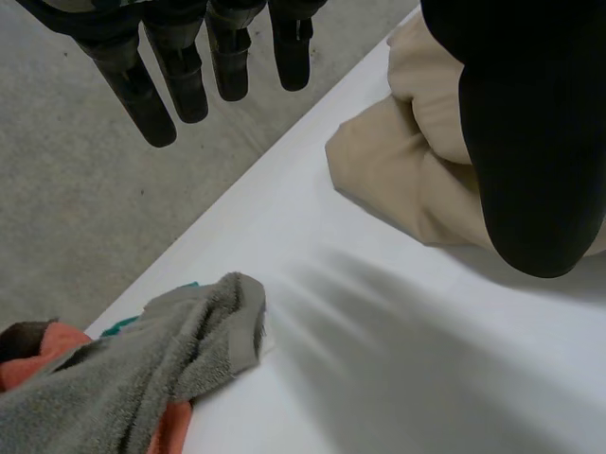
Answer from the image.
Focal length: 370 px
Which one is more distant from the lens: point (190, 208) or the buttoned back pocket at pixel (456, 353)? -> This image doesn't seem to have a buttoned back pocket in it.
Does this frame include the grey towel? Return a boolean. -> true
